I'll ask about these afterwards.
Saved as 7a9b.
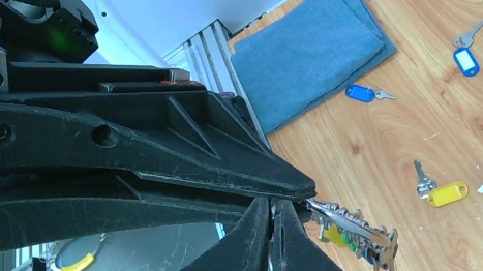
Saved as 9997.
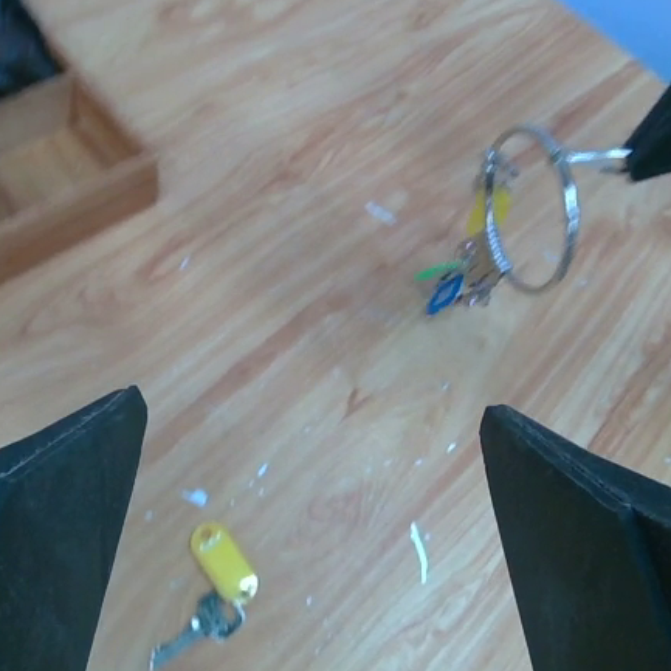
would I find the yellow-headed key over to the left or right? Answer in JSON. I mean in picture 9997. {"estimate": "left"}
